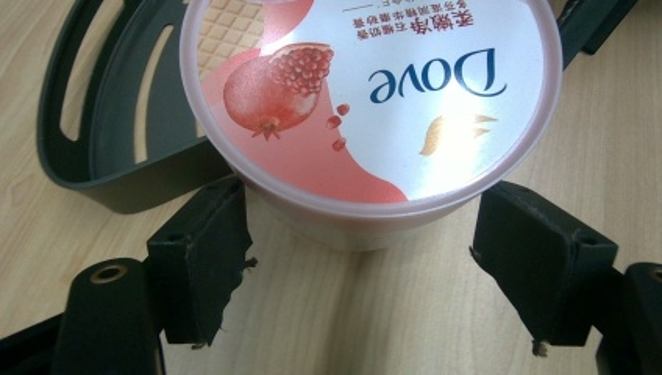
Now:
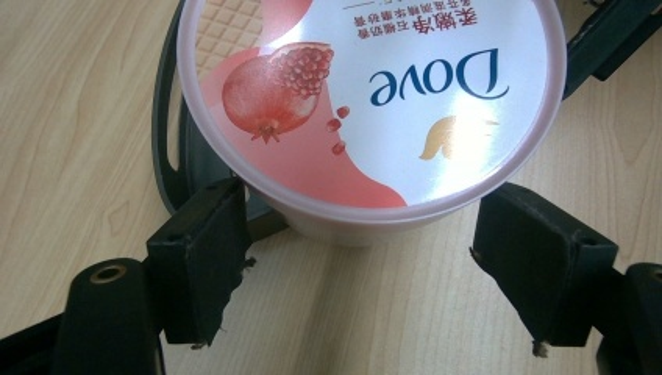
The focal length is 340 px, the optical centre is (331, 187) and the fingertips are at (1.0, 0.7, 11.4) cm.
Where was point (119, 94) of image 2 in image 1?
[39, 76]
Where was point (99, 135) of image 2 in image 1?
[14, 113]
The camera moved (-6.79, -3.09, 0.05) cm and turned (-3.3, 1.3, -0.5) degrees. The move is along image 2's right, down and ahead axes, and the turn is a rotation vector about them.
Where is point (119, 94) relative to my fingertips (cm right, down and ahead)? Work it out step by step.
In image 1: (39, 76)
Lens distortion: small
Without the rotation = (39, 76) rotated by (3.3, -1.3, 0.5) degrees = (20, 49)
Shift in x = 20 - 119 = -99 px
Pixels from centre = 20 - 331 = -311 px
Depth = (focal length * move right - pixels from centre * move ahead) / shift = (340 * (-6.79) - (-311) * 0.05) / (-99) = (-2308.6 - (-15.55)) / (-99) = -2293.05 / (-99) = 23.2 cm
Right of the camera = (x - centre x) * depth / focal length = (119 - 331) * 23.2 / 340 = -14.5 cm
Down from the camera = (y - centre y) * depth / focal length = (94 - 187) * 23.2 / 340 = -6.3 cm
Offset = (right, down, depth) - fingertips = (-14.5, -6.3, 23.2) - (1.0, 0.7, 11.4) = (-15.5, -7.0, 11.8) cm
Between the fingers? no
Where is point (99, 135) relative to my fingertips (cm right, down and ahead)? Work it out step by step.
In image 1: (14, 113)
Lens distortion: small
Without the rotation = (14, 113) rotated by (3.3, -1.3, 0.5) degrees = (-5, 87)
Shift in x = -5 - 99 = -104 px
Pixels from centre = -5 - 331 = -336 px
Depth = (focal length * move right - pixels from centre * move ahead) / shift = (340 * (-6.79) - (-336) * 0.05) / (-104) = (-2308.6 - (-16.8)) / (-104) = -2291.8 / (-104) = 22.0 cm
Right of the camera ≈ -15.2 cm
Down from the camera ≈ -3.5 cm
Offset = (right, down, depth) - fingertips = (-15.2, -3.5, 22.0) - (1.0, 0.7, 11.4) = (-16.2, -4.2, 10.6) cm
Between the fingers? no
